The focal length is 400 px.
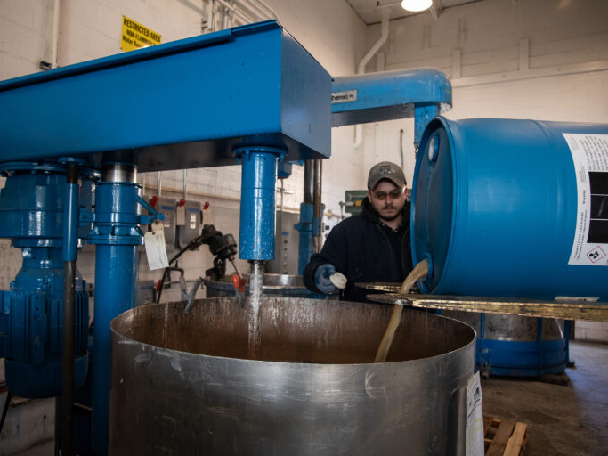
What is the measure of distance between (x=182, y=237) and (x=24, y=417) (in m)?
1.35

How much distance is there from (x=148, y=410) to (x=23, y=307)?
2.78 ft

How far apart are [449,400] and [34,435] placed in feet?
7.56

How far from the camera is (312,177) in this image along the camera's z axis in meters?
3.26

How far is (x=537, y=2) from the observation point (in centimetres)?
529

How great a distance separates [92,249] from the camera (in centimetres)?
231

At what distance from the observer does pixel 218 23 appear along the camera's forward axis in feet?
10.6

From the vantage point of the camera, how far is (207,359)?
0.57 m

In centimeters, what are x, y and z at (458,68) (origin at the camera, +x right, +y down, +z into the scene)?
(216, -224, 573)

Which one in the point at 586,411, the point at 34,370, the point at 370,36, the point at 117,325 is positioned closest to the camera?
the point at 117,325

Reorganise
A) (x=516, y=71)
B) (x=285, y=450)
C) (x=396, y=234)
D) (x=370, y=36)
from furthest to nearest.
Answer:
(x=370, y=36) → (x=516, y=71) → (x=396, y=234) → (x=285, y=450)

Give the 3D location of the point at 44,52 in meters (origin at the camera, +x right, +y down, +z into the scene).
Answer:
(-1.34, -0.90, 2.05)

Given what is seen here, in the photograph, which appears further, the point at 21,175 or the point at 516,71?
the point at 516,71

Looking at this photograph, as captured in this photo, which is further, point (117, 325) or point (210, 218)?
point (210, 218)

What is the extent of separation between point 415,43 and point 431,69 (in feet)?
15.7

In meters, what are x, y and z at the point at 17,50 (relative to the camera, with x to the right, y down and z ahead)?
(-1.40, -0.87, 1.94)

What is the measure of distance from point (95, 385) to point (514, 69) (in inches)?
237

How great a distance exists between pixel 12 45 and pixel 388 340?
7.25 feet

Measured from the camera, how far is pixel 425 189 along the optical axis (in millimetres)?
1041

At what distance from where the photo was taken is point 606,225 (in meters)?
0.74

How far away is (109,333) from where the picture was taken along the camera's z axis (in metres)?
1.15

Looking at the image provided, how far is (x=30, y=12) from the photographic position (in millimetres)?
1983

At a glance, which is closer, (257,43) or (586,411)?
(257,43)
